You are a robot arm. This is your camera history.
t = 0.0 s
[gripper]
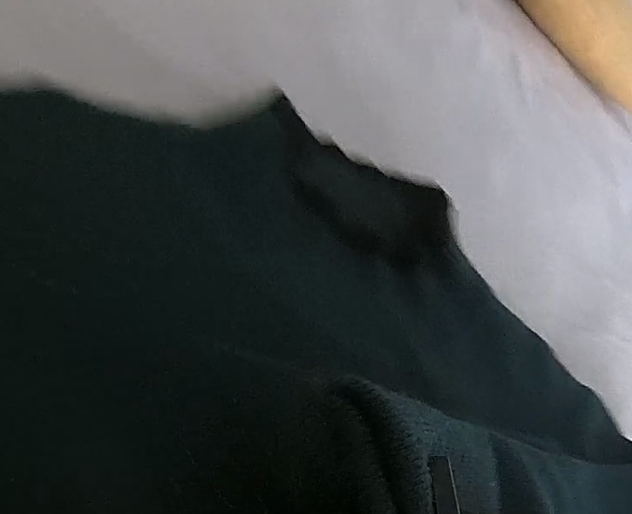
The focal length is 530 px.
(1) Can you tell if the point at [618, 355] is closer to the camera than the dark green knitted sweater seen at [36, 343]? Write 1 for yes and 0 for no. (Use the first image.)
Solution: 0
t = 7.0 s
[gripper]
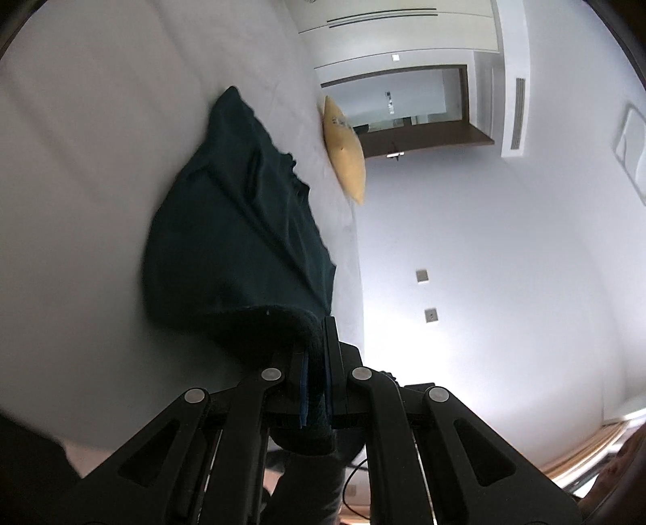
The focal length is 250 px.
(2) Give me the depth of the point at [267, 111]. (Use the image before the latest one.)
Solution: ~22 cm.
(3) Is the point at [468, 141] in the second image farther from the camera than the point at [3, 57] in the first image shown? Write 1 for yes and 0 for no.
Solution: 1
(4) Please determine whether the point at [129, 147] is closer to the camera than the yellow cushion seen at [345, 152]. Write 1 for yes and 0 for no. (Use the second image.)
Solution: 1
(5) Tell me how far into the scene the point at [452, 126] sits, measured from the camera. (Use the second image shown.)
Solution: ~245 cm.
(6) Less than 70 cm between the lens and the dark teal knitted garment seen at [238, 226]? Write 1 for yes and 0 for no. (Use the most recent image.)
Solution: 1
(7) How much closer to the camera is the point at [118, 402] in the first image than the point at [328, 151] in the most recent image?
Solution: 83 cm.
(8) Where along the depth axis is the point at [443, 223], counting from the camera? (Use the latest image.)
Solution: ~195 cm.
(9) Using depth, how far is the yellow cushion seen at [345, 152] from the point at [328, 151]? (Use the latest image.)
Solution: ~9 cm.
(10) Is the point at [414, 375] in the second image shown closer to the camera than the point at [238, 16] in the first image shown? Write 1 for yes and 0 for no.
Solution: 0
